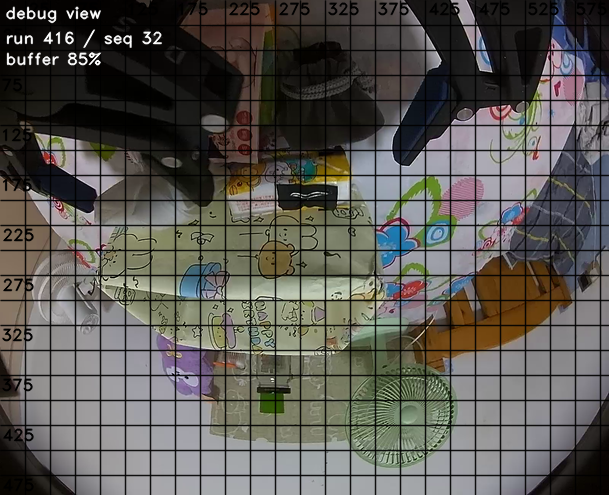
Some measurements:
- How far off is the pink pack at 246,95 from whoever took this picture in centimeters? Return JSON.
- {"estimate_cm": 10.1}
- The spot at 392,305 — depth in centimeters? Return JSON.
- {"estimate_cm": 39.1}
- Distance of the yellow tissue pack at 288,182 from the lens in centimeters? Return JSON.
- {"estimate_cm": 12.6}
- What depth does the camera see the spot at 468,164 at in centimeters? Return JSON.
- {"estimate_cm": 16.5}
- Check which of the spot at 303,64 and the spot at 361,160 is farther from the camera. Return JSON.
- {"estimate": "spot at 361,160"}
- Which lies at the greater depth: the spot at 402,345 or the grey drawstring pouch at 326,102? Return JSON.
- {"estimate": "spot at 402,345"}
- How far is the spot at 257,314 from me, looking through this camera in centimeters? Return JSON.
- {"estimate_cm": 24.9}
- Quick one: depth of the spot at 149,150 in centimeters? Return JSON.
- {"estimate_cm": 5.9}
